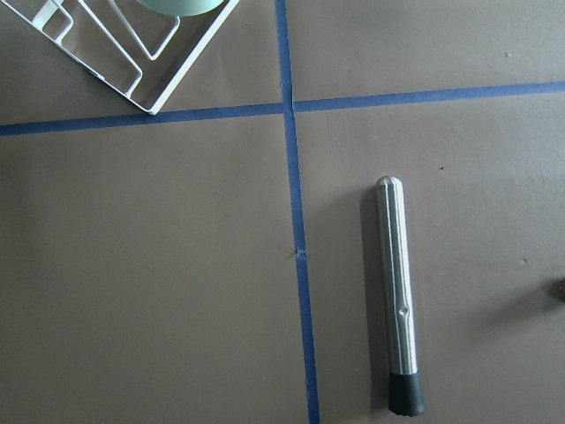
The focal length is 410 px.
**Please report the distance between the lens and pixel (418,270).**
37.8 centimetres

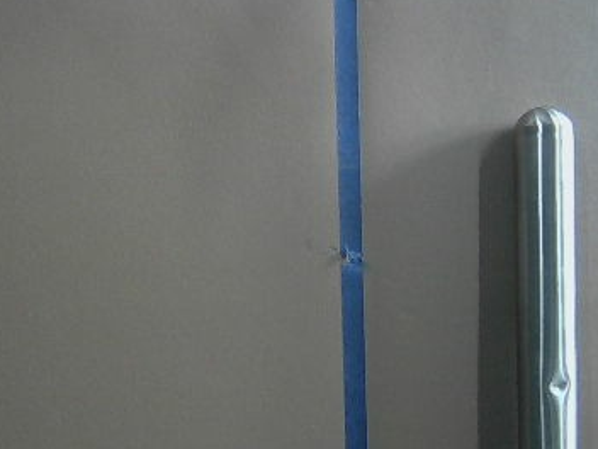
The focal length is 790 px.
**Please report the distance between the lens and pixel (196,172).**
34.9 centimetres

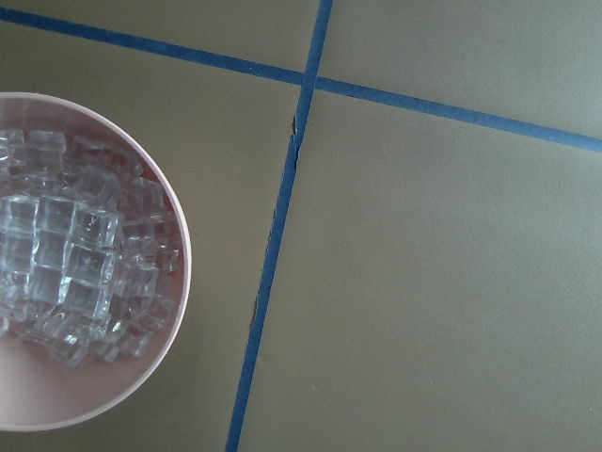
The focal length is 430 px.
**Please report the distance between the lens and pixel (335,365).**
36.3 centimetres

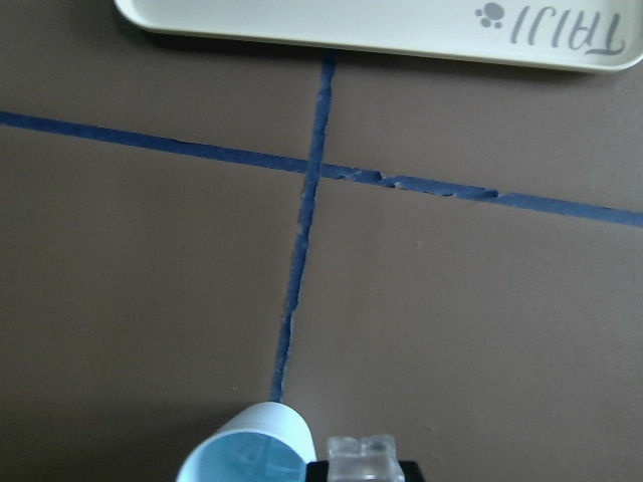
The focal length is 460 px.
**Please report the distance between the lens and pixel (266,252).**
32.8 centimetres

